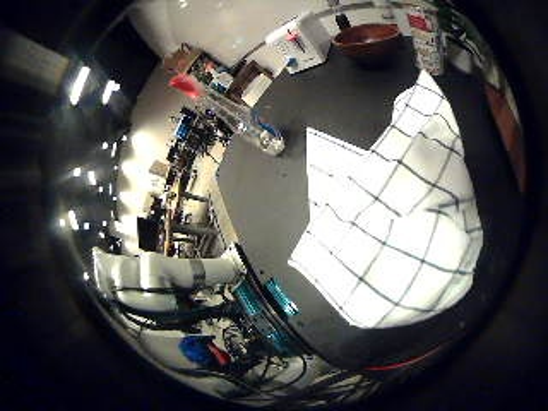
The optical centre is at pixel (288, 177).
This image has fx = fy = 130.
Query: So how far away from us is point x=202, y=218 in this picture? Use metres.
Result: 2.207
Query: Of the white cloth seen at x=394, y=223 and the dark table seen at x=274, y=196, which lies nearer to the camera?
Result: white cloth
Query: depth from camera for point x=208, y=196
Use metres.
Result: 2.335
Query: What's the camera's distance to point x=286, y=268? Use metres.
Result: 0.210
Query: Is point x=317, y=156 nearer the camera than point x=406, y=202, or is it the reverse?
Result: point x=406, y=202
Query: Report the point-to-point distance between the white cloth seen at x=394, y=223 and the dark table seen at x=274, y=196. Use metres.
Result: 0.232
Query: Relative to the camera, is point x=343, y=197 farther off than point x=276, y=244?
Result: no
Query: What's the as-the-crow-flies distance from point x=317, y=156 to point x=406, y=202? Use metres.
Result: 0.158
